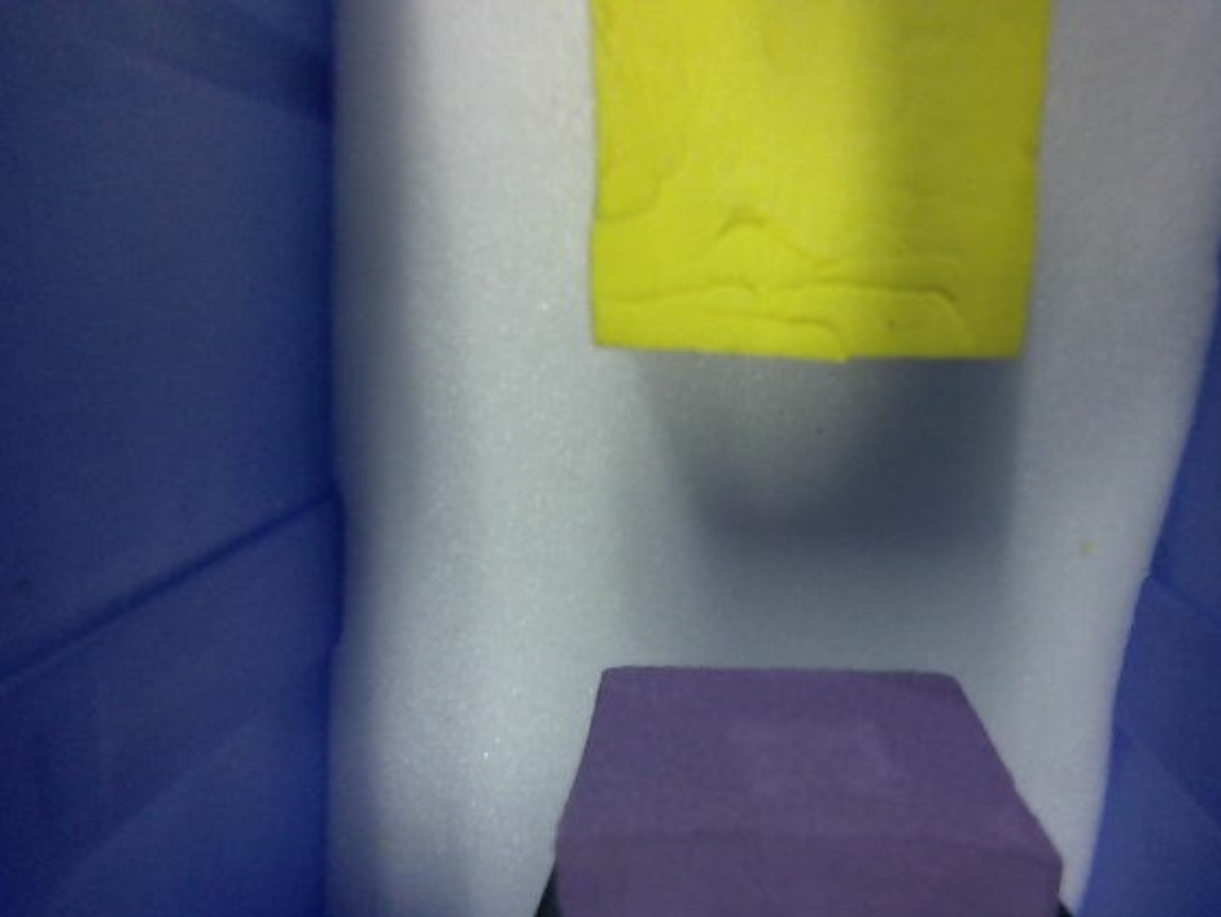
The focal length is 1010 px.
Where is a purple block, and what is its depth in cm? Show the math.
Position in the image: (808, 863)
Endpoints: (556, 860), (1057, 860)
Apparent size = 1057 - 556 = 501 px
Real size ~ 5.8 cm
Distance = focal length * real size / apparent size = 1010 * 5.8 / 501 = 11.7 cm
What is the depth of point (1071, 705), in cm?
20.7
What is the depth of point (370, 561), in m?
0.20
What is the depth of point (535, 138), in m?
0.18
